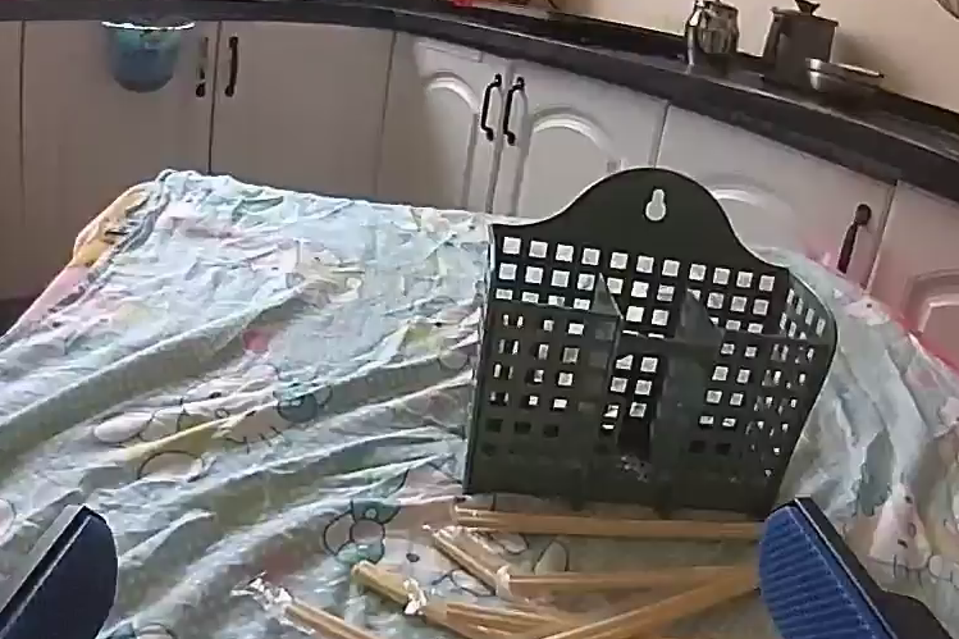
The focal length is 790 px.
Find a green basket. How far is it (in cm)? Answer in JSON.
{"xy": [651, 364], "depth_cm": 37.8}
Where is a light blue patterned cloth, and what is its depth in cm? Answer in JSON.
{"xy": [245, 370], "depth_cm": 47.3}
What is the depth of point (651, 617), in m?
0.30
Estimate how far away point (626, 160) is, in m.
1.19
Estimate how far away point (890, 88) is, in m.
1.27
